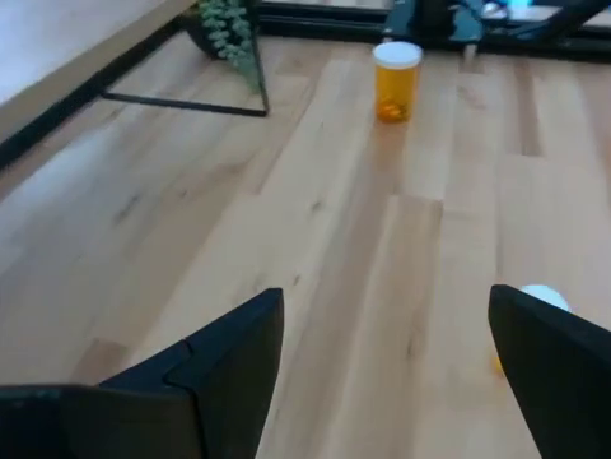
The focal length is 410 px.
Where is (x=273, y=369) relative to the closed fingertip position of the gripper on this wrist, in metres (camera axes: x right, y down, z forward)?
(-0.029, 0.012, -0.012)

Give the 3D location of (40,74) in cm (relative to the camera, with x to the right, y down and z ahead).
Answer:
(-12.7, -7.5, 21.2)

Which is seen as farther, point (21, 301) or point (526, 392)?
point (21, 301)

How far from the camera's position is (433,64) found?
1.655 ft

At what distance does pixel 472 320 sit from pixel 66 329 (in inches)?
10.47

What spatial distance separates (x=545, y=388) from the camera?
76mm

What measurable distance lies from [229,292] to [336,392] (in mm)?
103

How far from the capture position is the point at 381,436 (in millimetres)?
217

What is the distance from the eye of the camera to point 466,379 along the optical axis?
23.3 cm

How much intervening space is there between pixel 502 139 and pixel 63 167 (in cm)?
42.2

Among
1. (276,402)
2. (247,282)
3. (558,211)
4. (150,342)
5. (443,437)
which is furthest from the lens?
(558,211)

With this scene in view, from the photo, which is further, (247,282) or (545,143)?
(545,143)

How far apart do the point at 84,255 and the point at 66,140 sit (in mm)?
174

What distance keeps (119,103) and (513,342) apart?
1.644 feet

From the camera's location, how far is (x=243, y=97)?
1.560ft

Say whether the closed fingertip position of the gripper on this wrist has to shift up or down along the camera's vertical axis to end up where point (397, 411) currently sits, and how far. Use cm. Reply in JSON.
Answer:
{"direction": "down", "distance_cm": 8.2}

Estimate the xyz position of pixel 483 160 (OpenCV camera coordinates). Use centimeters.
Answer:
(16.6, -6.5, 37.0)

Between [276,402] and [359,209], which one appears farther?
[359,209]

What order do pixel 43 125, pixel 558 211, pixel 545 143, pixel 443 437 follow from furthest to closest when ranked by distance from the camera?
1. pixel 43 125
2. pixel 545 143
3. pixel 558 211
4. pixel 443 437

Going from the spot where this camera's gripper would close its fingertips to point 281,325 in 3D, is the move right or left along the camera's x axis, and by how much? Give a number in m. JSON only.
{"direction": "left", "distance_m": 0.027}

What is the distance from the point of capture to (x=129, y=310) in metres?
0.290

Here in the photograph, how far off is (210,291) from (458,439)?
183 mm

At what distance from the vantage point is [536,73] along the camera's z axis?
1.553 feet

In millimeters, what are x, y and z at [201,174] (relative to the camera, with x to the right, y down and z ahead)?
(-93, -50, 387)

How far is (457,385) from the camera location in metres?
0.231

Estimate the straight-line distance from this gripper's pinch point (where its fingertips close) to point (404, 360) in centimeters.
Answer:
15.5

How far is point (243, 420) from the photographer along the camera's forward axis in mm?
79
